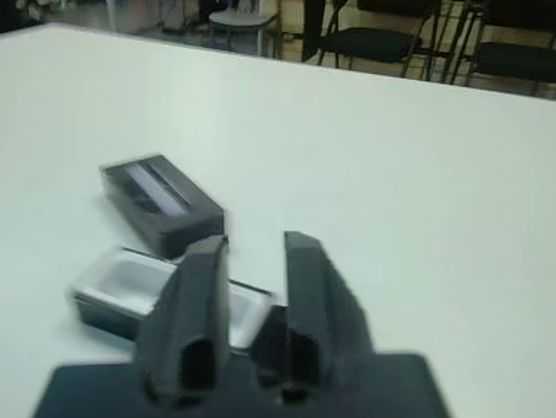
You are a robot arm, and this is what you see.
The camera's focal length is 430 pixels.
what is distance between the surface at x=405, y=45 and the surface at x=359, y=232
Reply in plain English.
That's roughly 217.8 cm.

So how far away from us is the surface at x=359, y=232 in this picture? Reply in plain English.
Somewhere near 32.7 cm.

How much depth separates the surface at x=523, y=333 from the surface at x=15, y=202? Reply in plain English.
Estimated 8.6 cm.

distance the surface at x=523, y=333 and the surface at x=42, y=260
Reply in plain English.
About 30.3 cm, straight-line.

